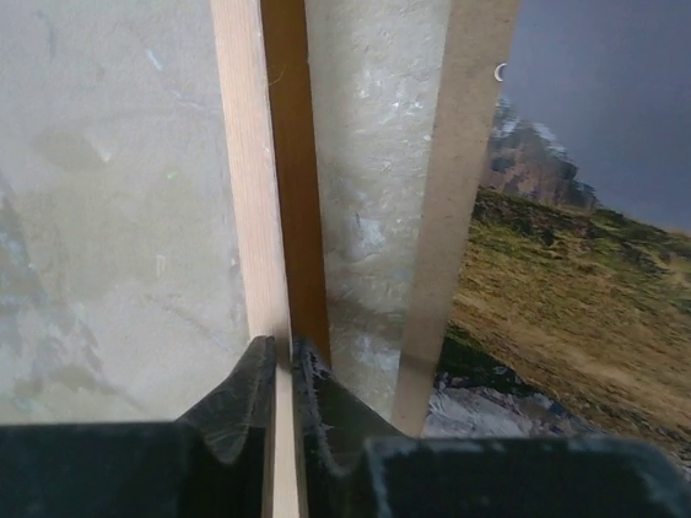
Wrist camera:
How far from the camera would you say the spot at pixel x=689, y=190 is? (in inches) 4.4 in
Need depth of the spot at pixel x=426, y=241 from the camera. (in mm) 140 mm
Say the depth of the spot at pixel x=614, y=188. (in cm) 11.8 cm
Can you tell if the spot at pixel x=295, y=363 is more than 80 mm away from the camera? Yes
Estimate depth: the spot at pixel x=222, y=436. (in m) 0.076 m
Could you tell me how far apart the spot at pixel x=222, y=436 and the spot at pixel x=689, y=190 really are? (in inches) 4.0 in
